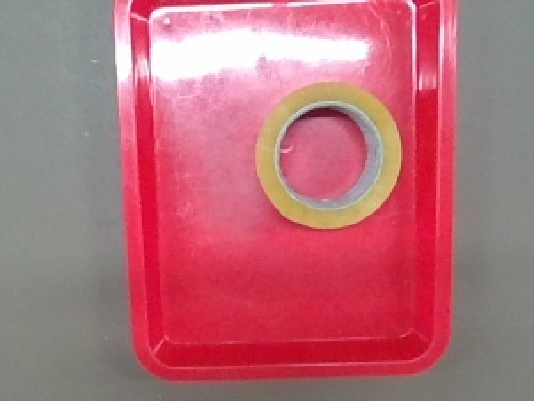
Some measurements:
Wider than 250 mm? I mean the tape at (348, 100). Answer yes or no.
no

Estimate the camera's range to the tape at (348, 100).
51.5 cm

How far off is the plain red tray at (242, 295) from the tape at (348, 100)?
18.7 cm

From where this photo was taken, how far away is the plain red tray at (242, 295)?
59.4 cm

